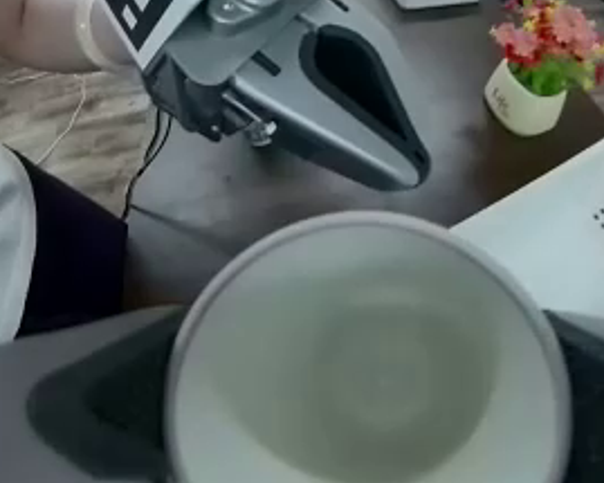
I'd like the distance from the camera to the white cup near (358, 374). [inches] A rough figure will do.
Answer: 4 in from the camera.
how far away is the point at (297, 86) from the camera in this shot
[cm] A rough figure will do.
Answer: Roughly 14 cm from the viewpoint.
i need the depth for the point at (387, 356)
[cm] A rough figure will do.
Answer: I'd estimate 11 cm.
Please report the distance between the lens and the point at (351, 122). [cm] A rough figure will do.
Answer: Approximately 15 cm.
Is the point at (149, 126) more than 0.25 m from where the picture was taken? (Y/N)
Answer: Y
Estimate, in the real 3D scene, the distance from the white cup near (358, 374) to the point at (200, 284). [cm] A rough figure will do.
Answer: Close to 36 cm.
